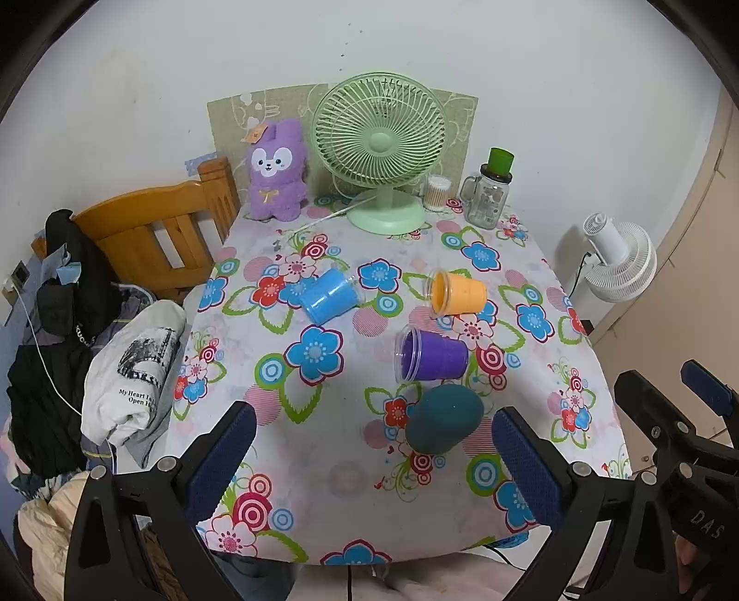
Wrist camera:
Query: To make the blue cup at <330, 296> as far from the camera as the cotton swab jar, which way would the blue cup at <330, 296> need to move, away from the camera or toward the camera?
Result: away from the camera
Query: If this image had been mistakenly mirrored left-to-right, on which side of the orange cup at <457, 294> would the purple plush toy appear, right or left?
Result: right
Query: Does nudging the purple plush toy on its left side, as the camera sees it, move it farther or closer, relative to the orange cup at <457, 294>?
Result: closer
